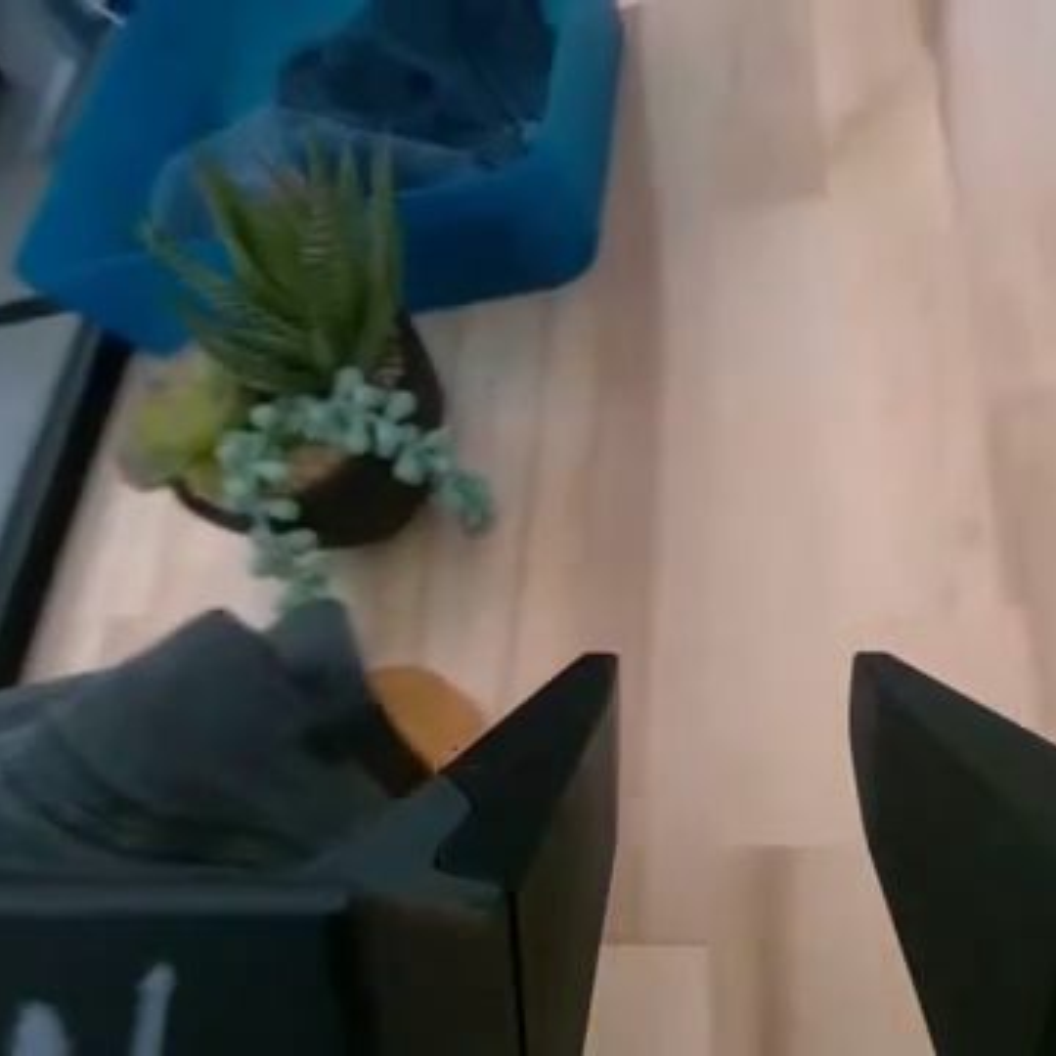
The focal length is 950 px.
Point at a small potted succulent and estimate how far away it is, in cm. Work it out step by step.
Location: (288, 438)
Opposite edges: (212, 171), (330, 555)
Size in the image = sqrt((330 - 212)^2 + (555 - 171)^2) = 402 px
True size ≈ 12.5 cm
Depth = focal length * true size / size in the image = 950 * 12.5 / 402 = 29.5 cm
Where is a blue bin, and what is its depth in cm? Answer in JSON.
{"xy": [506, 224], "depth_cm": 35.5}
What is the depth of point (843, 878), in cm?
26.2
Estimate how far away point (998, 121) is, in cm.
36.1
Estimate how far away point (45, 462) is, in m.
0.424
